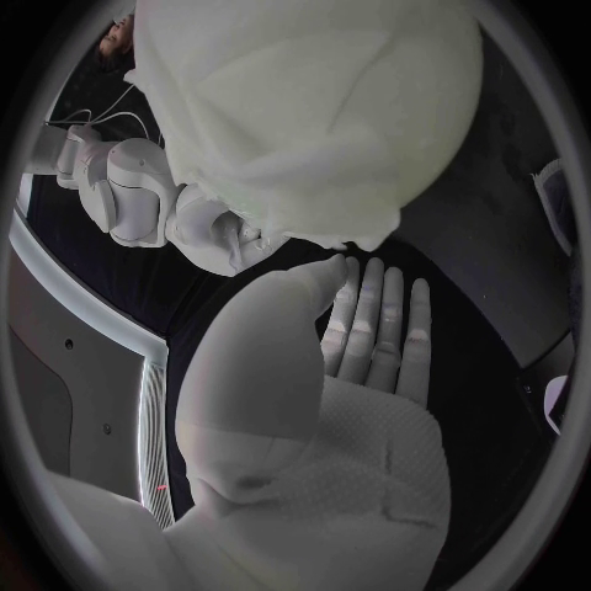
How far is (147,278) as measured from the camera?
96.9cm

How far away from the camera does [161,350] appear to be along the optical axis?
1.182 metres

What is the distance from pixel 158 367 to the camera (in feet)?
3.564

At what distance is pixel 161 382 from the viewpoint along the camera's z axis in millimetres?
1062

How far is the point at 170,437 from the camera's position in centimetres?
86.7

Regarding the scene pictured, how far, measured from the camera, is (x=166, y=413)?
0.975 meters

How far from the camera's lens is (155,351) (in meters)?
1.125

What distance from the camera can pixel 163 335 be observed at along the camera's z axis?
1261 mm
